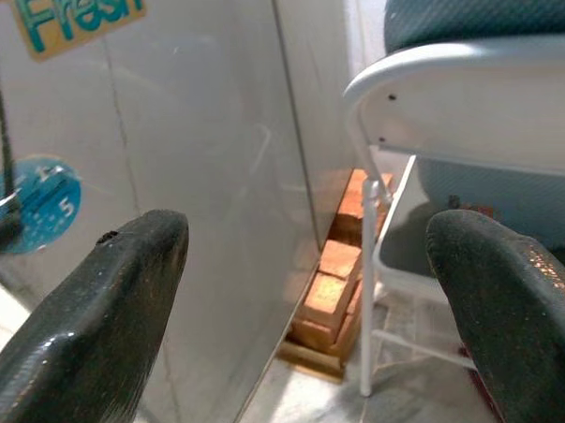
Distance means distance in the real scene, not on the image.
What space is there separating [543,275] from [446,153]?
0.375 meters

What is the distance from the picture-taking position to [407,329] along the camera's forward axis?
915 millimetres

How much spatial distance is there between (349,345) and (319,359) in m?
0.078

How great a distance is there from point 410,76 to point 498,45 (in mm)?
67

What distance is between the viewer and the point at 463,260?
8.4 cm

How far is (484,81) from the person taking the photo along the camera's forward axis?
292 millimetres

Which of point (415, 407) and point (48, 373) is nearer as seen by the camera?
point (48, 373)

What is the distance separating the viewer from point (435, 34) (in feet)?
1.013

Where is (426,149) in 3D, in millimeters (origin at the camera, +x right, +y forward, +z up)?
(159, 416, 69)

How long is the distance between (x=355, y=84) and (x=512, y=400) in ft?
1.090

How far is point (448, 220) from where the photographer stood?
0.094m

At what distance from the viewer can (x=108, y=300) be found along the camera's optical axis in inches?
2.41

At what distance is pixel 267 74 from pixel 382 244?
1.043 feet

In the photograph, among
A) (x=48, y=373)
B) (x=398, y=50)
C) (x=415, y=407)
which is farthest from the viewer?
(x=415, y=407)

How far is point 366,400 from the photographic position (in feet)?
2.673

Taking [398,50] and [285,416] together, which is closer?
[398,50]

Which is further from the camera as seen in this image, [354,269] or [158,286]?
[354,269]

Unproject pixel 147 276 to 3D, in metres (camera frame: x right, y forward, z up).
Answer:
(-0.026, 0.073, -0.012)

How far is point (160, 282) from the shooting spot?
0.081 meters

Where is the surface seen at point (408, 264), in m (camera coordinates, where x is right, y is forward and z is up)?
(0.187, 0.565, -0.079)

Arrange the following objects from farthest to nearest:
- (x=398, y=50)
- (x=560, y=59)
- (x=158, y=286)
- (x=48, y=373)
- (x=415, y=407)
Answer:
(x=415, y=407), (x=398, y=50), (x=560, y=59), (x=158, y=286), (x=48, y=373)

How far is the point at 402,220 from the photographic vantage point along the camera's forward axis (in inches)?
24.59

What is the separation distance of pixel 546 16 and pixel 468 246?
272mm
